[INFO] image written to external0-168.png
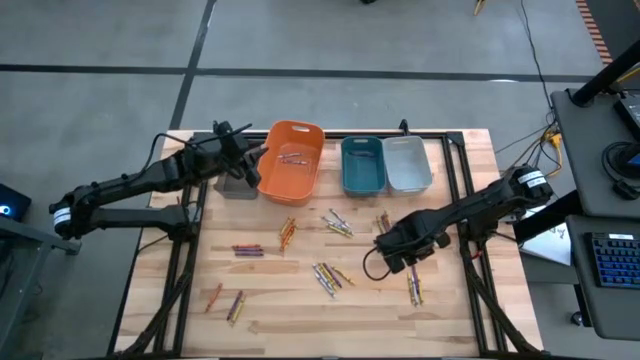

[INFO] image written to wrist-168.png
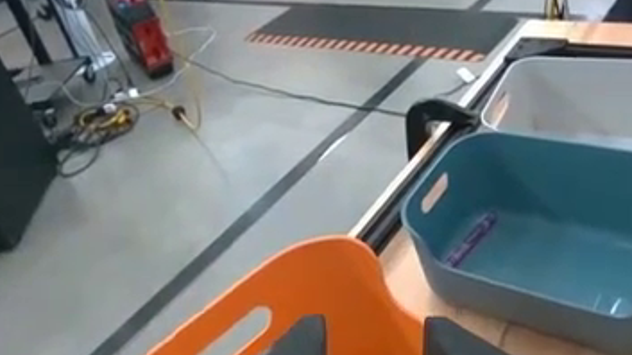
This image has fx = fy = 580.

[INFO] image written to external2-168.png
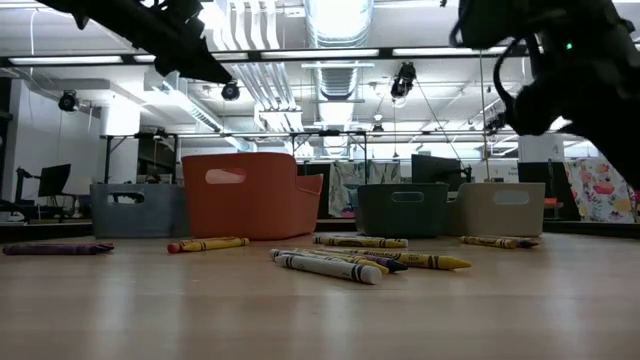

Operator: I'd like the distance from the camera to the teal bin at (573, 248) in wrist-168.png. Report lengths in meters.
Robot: 0.47 meters
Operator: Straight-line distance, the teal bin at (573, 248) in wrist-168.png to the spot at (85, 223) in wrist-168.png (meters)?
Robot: 2.11 meters
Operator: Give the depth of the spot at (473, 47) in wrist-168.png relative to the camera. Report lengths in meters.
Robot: 2.81 meters
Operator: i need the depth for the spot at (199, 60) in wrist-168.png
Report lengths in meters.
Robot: 3.40 meters
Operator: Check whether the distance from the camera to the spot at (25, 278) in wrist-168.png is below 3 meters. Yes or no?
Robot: Yes
